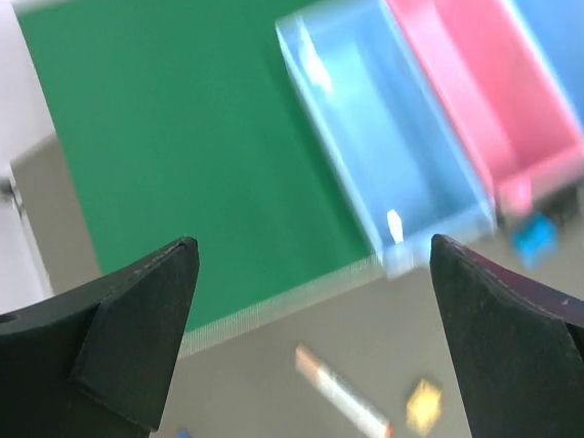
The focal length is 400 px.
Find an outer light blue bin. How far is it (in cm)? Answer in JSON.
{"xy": [412, 187], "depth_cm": 31.4}
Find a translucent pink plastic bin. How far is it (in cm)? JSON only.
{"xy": [524, 140], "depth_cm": 30.2}
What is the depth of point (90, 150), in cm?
32.1
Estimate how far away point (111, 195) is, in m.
0.317
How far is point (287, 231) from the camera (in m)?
0.316
